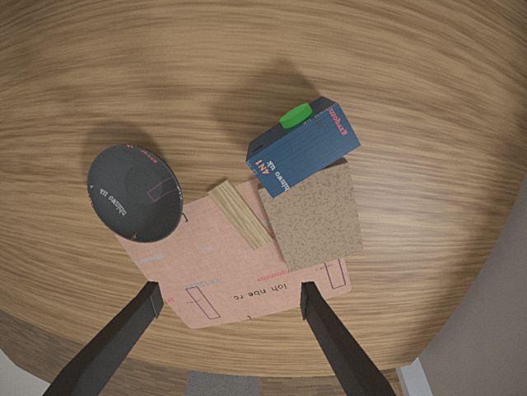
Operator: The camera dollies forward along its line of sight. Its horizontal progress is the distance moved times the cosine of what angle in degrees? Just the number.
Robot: 63
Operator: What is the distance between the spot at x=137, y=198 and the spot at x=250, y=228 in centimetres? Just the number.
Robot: 15.2
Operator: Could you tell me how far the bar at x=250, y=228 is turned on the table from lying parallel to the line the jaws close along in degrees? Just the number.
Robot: 58
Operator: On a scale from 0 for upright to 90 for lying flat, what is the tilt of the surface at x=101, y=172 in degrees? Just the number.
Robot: 43
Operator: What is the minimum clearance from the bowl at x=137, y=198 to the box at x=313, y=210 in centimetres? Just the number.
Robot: 8.3
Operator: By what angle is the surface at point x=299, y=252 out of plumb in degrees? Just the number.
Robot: 90
